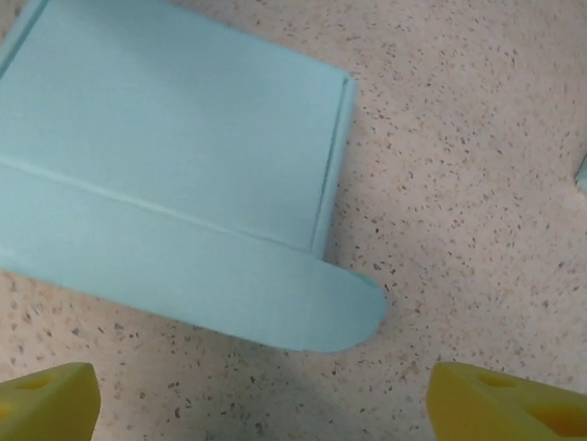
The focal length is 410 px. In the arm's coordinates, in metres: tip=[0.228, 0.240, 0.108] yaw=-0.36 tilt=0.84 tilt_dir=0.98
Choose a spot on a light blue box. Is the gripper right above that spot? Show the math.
Light blue box: pixel (141, 156)
Where the gripper would land: (208, 383)
Gap right in the image ≈ -0.036 m
Gap up in the image ≈ 0.087 m
Image right, in the arm's axes = (cos(yaw), sin(yaw)) = (cos(-0.36), sin(-0.36)) = (0.936, -0.352)
Image up, in the arm's axes = (-sin(yaw), cos(yaw)) = (0.352, 0.936)
Move = gap right × image right + gap up × image up = -0.036 × (0.936, -0.352) + 0.087 × (0.352, 0.936) = (-0.003, 0.094) m
Target = tip + move = (0.228, 0.240) + (-0.003, 0.094) = (0.225, 0.334) m
Distance to move = √((-0.003)² + 0.094²) = 0.094 m
Lined up (within 0.02 m)? 0.094 ≥ 0.02, so no
